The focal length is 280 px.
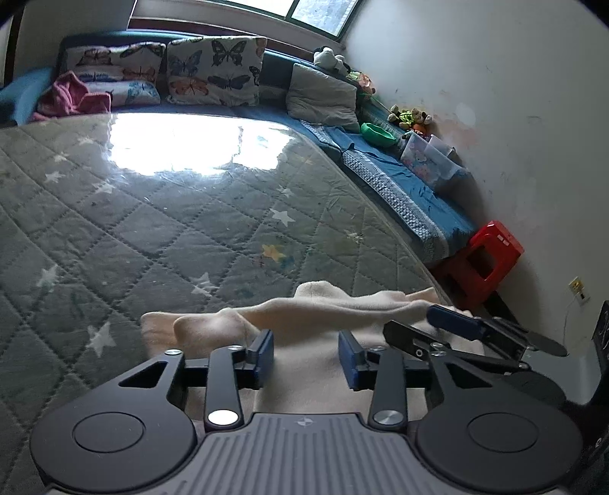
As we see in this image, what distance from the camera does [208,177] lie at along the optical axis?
315 millimetres

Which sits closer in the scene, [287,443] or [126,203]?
[287,443]

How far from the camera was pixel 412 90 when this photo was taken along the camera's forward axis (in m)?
1.901

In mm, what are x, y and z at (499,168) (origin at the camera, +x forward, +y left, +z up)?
(1498, -1303, 663)

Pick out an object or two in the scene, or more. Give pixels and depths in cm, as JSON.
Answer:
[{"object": "counter", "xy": [152, 213], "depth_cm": 24.3}, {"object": "red stool", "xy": [491, 255], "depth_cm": 144.2}, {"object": "garment", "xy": [312, 316], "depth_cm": 18.5}]

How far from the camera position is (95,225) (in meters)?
0.203

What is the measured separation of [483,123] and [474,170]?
360mm

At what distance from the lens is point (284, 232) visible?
0.302 meters

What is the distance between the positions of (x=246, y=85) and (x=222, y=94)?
0.167 meters

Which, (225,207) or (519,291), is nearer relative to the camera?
(225,207)

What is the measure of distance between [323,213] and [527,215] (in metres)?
1.770

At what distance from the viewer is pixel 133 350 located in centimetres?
15.6

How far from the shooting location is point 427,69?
5.670ft

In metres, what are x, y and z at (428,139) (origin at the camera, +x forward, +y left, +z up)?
(1.697, -0.855, 0.881)

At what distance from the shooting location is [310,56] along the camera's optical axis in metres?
2.021

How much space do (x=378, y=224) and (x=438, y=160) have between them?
1570 millimetres

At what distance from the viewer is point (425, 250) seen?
129.5 cm

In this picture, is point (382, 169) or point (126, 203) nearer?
point (126, 203)
